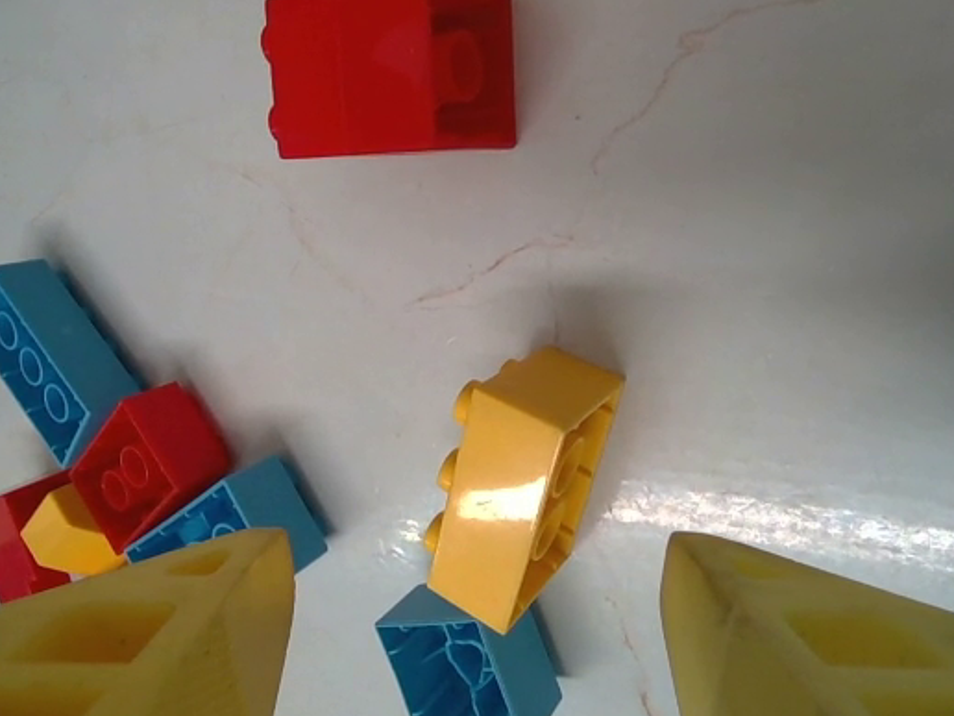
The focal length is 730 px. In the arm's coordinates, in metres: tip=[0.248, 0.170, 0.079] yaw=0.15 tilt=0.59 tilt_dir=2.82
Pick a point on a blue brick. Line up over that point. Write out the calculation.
Blue brick: pixel (477, 685)
Spot straight below the gripper: (643, 411)
Gap right in the image ≈ -0.031 m
Gap up in the image ≈ -0.070 m
Image right, in the arm's axes = (cos(yaw), sin(yaw)) = (cos(0.15), sin(0.15)) = (0.989, 0.149)
Image up, in the arm's axes = (-sin(yaw), cos(yaw)) = (-0.149, 0.989)
Move = gap right * image right + gap up * image up = -0.031 * (0.989, 0.149) + (-0.070) * (-0.149, 0.989) = (-0.020, -0.074) m
Goal = tip + move = (0.248, 0.170) + (-0.020, -0.074) = (0.228, 0.096) m
Length of the move = sqrt((-0.020)^2 + (-0.074)^2) = 0.077 m
Lined up to begin with (within 0.02 m)? 0.077 >= 0.02, so no
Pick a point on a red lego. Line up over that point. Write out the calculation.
Red lego: pixel (391, 61)
Spot straight below the gripper: (643, 411)
Gap right in the image ≈ -0.038 m
Gap up in the image ≈ 0.068 m
Image right, in the arm's axes = (cos(yaw), sin(yaw)) = (cos(0.15), sin(0.15)) = (0.989, 0.149)
Image up, in the arm's axes = (-sin(yaw), cos(yaw)) = (-0.149, 0.989)
Move = gap right * image right + gap up * image up = -0.038 * (0.989, 0.149) + 0.068 * (-0.149, 0.989) = (-0.048, 0.062) m
Goal = tip + move = (0.248, 0.170) + (-0.048, 0.062) = (0.200, 0.232) m
Length of the move = sqrt((-0.048)^2 + 0.062^2) = 0.078 m
Lined up to begin with (within 0.02 m)? 0.078 >= 0.02, so no
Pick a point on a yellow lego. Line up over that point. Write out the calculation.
Yellow lego: pixel (518, 478)
Spot straight below the gripper: (643, 411)
Gap right in the image ≈ -0.013 m
Gap up in the image ≈ -0.005 m
Image right, in the arm's axes = (cos(yaw), sin(yaw)) = (cos(0.15), sin(0.15)) = (0.989, 0.149)
Image up, in the arm's axes = (-sin(yaw), cos(yaw)) = (-0.149, 0.989)
Move = gap right * image right + gap up * image up = -0.013 * (0.989, 0.149) + (-0.005) * (-0.149, 0.989) = (-0.012, -0.007) m
Goal = tip + move = (0.248, 0.170) + (-0.012, -0.007) = (0.236, 0.163) m
Length of the move = sqrt((-0.012)^2 + (-0.007)^2) = 0.014 m
Lined up to begin with (within 0.02 m)? 0.014 < 0.02, so yes
